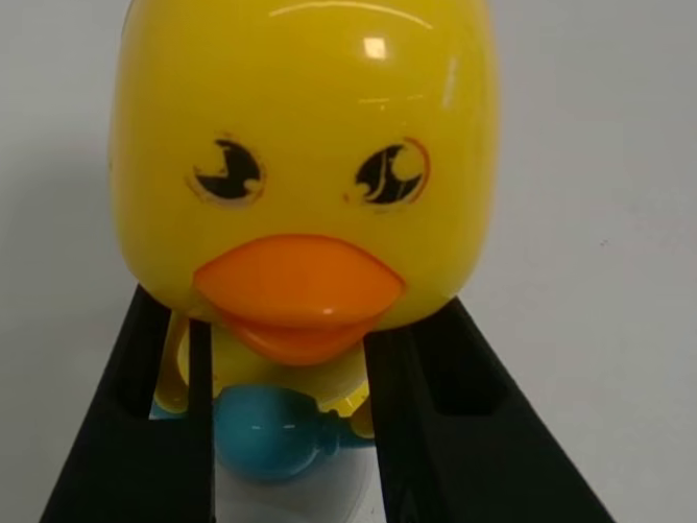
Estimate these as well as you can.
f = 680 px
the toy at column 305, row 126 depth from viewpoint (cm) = 7.6
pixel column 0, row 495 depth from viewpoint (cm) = 14.5
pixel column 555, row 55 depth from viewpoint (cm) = 21.9
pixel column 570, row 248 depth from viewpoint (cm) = 19.2
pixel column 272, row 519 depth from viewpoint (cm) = 14.8
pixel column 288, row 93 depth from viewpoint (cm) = 7.4
